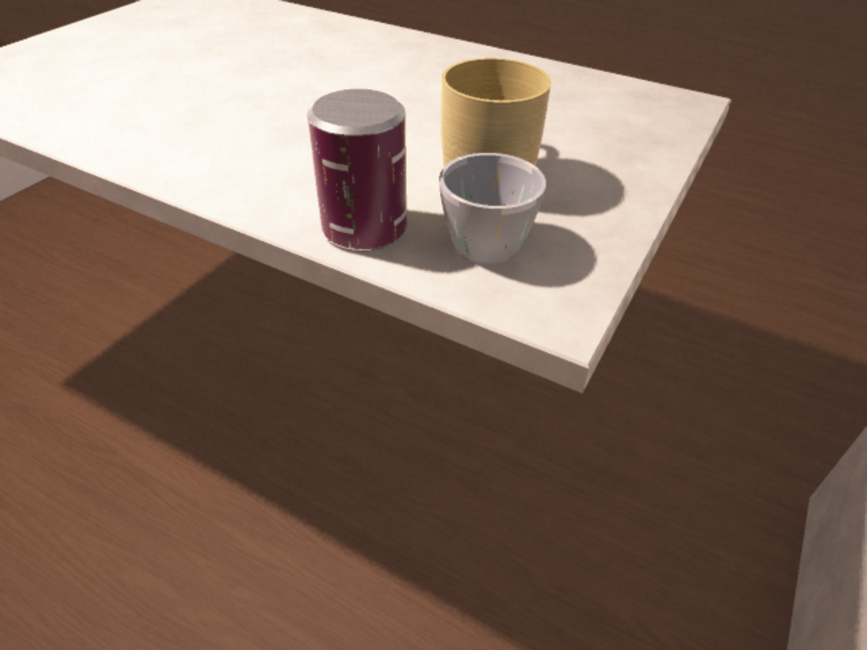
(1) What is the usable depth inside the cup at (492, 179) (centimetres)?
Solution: 5.4
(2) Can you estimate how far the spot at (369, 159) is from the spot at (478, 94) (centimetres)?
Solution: 18.6
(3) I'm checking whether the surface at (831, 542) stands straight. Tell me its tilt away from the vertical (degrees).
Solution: 0
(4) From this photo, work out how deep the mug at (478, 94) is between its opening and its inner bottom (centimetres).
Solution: 9.5
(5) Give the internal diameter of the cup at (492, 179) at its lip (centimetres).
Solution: 7.7
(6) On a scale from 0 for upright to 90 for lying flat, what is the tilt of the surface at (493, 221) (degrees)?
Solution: 7
